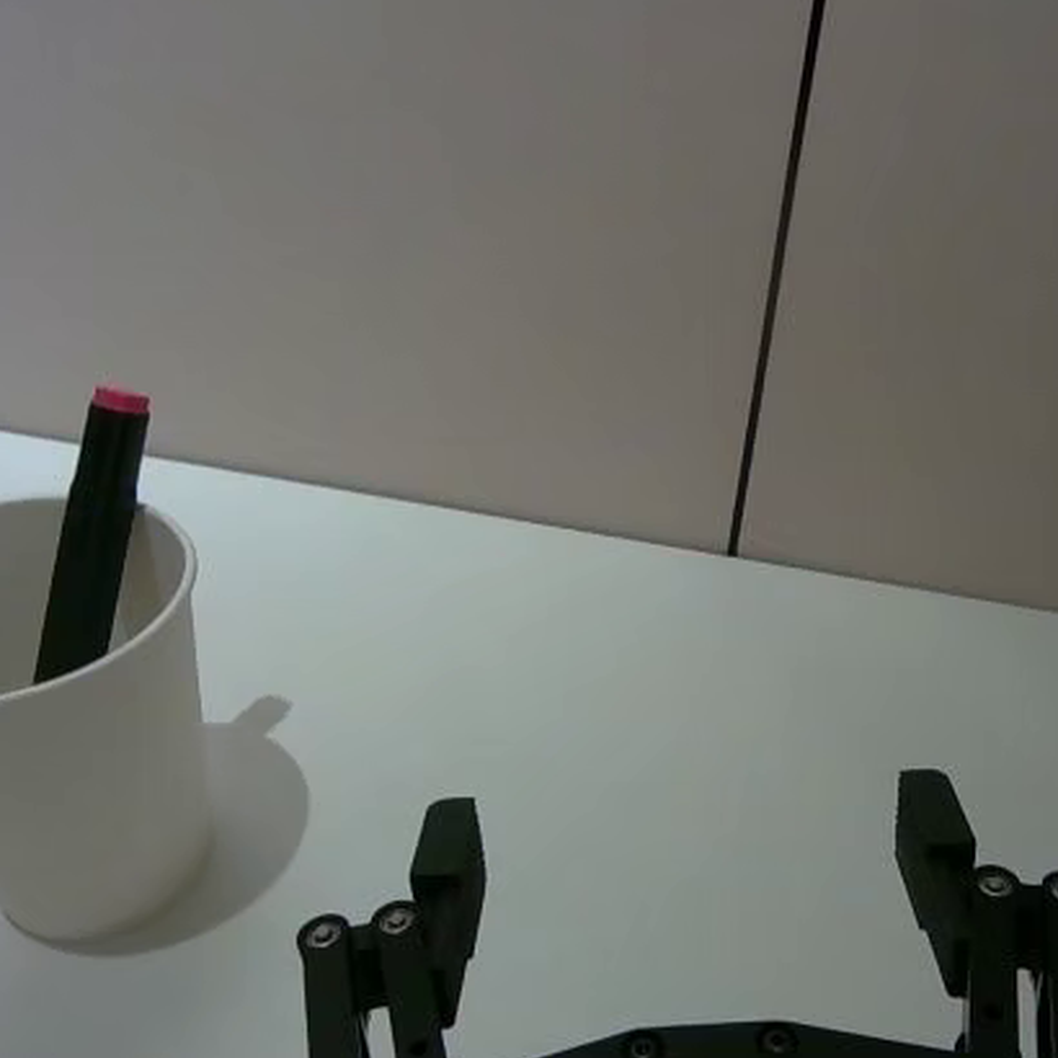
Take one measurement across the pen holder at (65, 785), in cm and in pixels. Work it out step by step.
Physical span ~ 13.0 cm
Edge pixels: (13, 503), (38, 935)
Span in the image = sqrt((38 - 13)**2 + (935 - 503)**2) = 433 px
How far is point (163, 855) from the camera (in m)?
0.306
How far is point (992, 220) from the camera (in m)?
0.380
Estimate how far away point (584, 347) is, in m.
0.439
